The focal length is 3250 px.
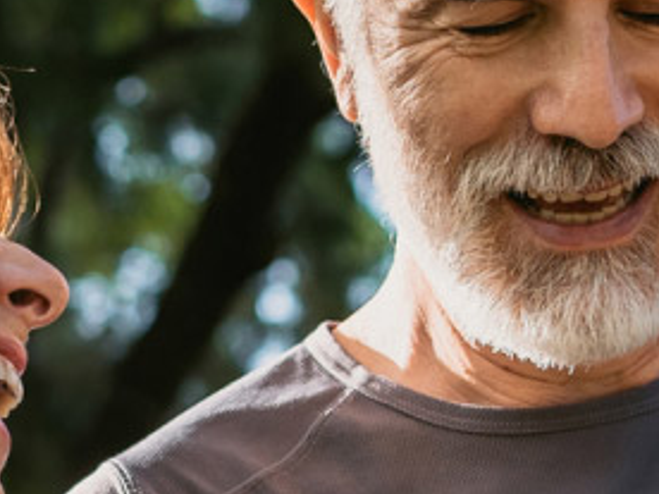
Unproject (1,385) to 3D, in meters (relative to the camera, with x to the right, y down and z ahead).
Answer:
(-0.26, 0.11, 2.61)

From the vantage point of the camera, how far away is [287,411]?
2.82 meters

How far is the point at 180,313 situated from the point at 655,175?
7.77 m

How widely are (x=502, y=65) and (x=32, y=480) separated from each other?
680 centimetres

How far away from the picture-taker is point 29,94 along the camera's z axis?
933 centimetres

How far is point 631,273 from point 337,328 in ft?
1.21

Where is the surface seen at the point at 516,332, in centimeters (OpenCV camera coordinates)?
(16, 7, 271)

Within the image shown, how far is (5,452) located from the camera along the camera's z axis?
258cm

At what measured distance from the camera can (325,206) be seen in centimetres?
1043

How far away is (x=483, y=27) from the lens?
266 centimetres

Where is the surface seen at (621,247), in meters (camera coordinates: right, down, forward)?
(0.24, 0.00, 2.68)

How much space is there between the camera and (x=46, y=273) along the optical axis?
8.59ft

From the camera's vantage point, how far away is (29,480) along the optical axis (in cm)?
934

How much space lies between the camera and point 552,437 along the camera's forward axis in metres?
2.76

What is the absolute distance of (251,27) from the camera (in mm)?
9073
